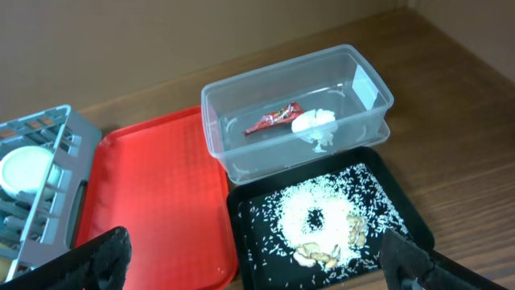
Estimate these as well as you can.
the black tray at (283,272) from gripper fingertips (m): 0.341
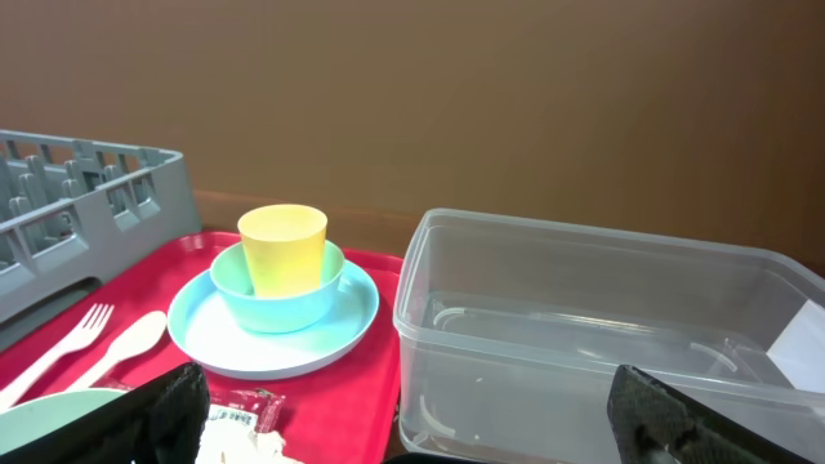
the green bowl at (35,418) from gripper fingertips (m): 0.264
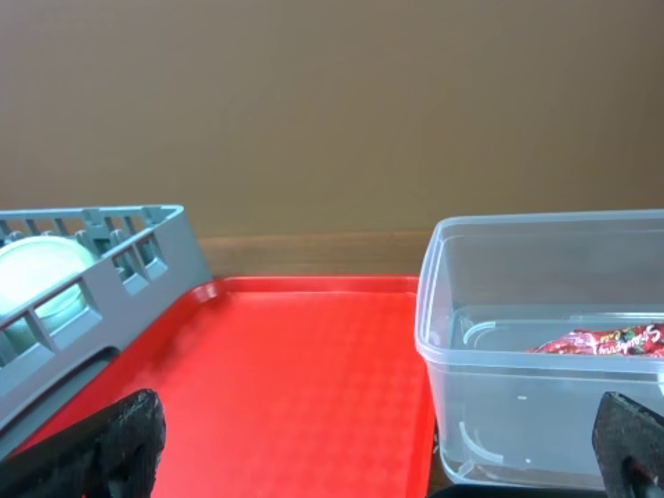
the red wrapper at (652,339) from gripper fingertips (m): 0.330
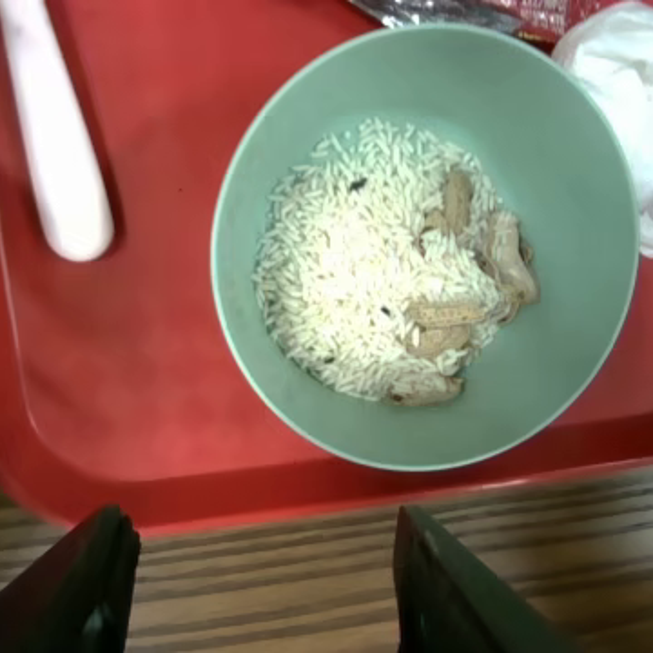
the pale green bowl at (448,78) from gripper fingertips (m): 0.141
